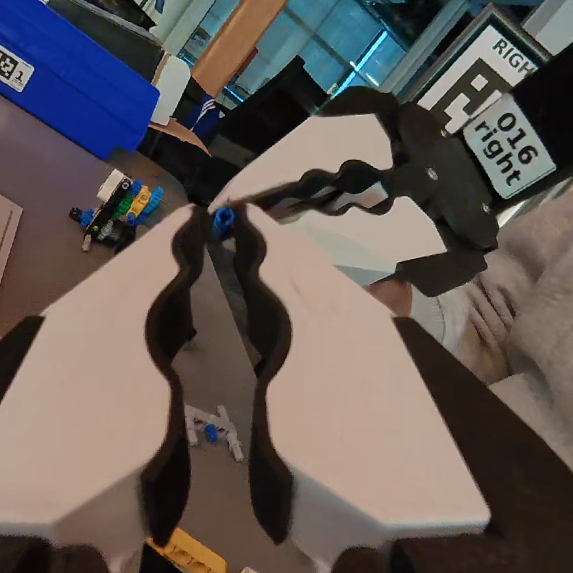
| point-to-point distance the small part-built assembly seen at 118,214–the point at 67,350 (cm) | 32.9 |
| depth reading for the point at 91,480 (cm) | 6.7 |
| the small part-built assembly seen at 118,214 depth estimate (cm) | 39.5 |
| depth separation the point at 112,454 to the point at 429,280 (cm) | 14.0 |
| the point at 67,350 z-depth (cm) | 8.5 |
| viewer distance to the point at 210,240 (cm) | 14.9 |
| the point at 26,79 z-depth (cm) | 53.3 |
